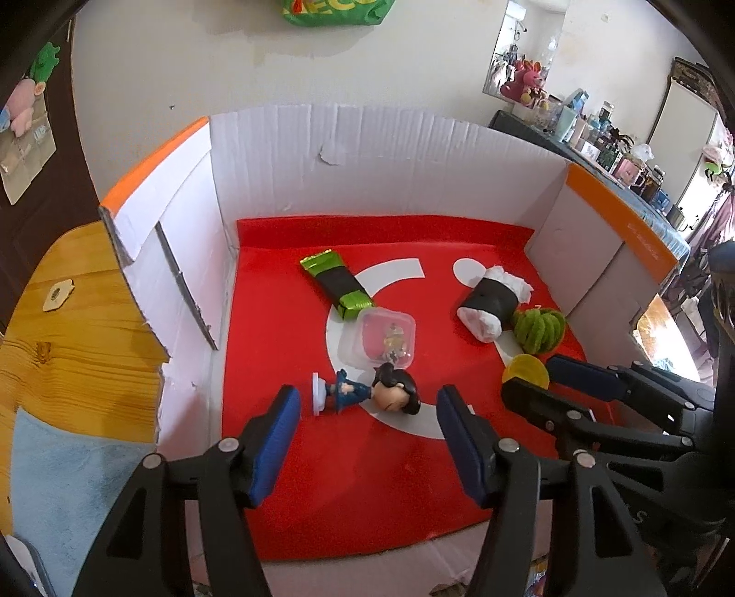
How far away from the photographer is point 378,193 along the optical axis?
0.605ft

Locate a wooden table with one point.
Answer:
(69, 322)

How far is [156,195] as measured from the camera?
0.074 metres

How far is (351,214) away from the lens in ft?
0.634

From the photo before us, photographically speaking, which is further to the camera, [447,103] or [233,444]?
[447,103]

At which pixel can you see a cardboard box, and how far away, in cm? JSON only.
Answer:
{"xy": [368, 161], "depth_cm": 16.5}

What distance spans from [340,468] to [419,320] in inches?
4.05

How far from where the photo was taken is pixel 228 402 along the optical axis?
0.130 meters

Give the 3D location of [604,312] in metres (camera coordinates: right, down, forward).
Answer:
(0.183, -0.005, 0.163)

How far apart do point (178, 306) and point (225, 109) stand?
1.082m

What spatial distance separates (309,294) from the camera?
0.179 meters

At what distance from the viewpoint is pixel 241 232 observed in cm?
18.1

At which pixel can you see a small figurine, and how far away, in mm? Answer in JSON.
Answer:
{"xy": [368, 395], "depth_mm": 130}

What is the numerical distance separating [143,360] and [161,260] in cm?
9.7

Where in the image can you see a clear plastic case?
[379, 340]

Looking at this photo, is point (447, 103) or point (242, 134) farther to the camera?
point (447, 103)

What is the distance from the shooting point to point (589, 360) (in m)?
0.176

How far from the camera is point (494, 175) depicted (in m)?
0.181

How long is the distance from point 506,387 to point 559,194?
0.605 feet

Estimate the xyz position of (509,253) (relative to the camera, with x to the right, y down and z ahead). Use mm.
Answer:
(132, -61, 237)

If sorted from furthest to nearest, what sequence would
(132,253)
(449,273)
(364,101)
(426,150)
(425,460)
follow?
(364,101) → (449,273) → (426,150) → (425,460) → (132,253)
